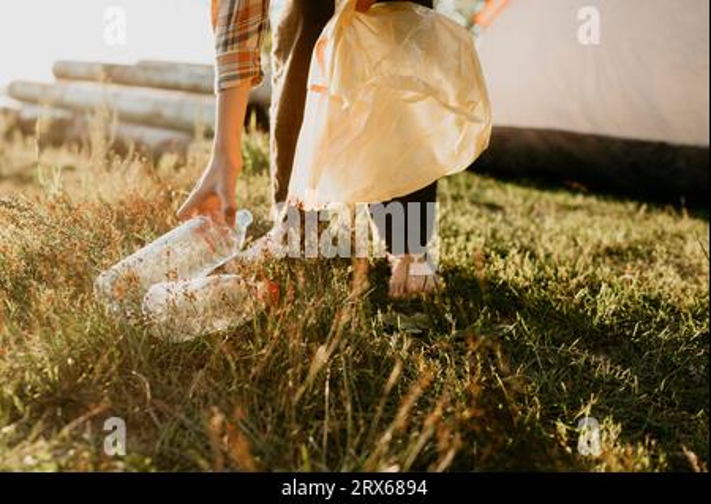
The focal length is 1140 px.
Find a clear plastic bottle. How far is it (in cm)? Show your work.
Location: (173, 259)
Edge pixels: (98, 296), (250, 221)
Span in pixels = √((250 − 98)² + (296 − 221)²) = 169 px
Actual span ≈ 31.0 cm
Distance = focal length × actual span / span in pixels = 1140 × 31.0 / 169 = 209.1 cm
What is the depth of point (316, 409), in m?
1.75
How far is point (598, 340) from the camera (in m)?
2.05
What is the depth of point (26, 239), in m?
2.08
